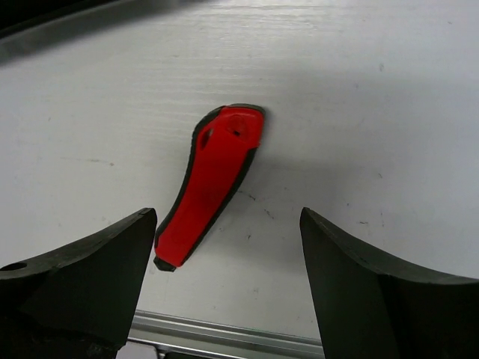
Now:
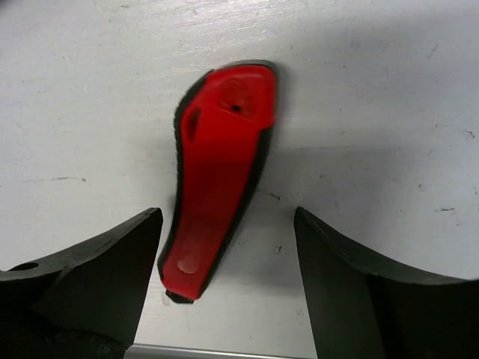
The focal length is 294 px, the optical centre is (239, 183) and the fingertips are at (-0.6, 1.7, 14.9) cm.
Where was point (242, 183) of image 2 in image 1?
[231, 183]
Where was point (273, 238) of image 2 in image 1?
[245, 228]
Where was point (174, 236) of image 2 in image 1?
[175, 215]
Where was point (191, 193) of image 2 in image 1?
[196, 185]
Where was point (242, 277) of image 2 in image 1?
[216, 256]
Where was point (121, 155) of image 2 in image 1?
[147, 151]
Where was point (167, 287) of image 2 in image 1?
[159, 255]
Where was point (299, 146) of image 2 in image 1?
[272, 164]
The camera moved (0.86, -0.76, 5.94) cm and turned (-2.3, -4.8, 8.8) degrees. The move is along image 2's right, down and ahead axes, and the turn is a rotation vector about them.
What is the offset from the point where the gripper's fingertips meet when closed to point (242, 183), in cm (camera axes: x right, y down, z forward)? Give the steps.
In image 1: (231, 183)
Lens distortion: small
With the camera's turn undone = (231, 183) rotated by (2.3, 4.8, -8.8) degrees = (255, 171)
Disparity in x = 255 - 242 = 13 px
Pixels from centre = 255 - 239 = 16 px
Depth = (focal length * move right - pixels from centre * move ahead) / disparity = (294 * 0.86 - 16 * 5.94) / 13 = (252.84 - 95.04) / 13 = 157.8 / 13 = 12.1 cm
Right of the camera = (x - centre x) * depth / focal length = (242 - 239) * 12.1 / 294 = 0.1 cm
Down from the camera = (y - centre y) * depth / focal length = (183 - 183) * 12.1 / 294 = 0.0 cm
From the fingertips = (right, down, depth) - fingertips = (0.1, 0.0, 12.1) - (-0.6, 1.7, 14.9) = (0.7, -1.7, -2.8) cm
If I closed now, would that point be between the fingertips? no
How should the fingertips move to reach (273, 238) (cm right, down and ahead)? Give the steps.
In image 1: (245, 228)
Lens distortion: small
With the camera's turn undone = (245, 228) rotated by (2.3, 4.8, -8.8) degrees = (275, 213)
Disparity in y = 213 - 238 = -25 px
Pixels from centre = 213 - 183 = 30 px
Depth = (focal length * move down - pixels from centre * move ahead) / disparity = (294 * (-0.76) - 30 * 5.94) / (-25) = (-223.44 - 178.2) / (-25) = -401.64 / (-25) = 16.1 cm
Right of the camera = (x - centre x) * depth / focal length = (273 - 239) * 16.1 / 294 = 1.9 cm
Down from the camera = (y - centre y) * depth / focal length = (238 - 183) * 16.1 / 294 = 3.0 cm
From the fingertips = (right, down, depth) - fingertips = (1.9, 3.0, 16.1) - (-0.6, 1.7, 14.9) = (2.5, 1.3, 1.2) cm
If I closed now, would that point be between the fingertips? maybe
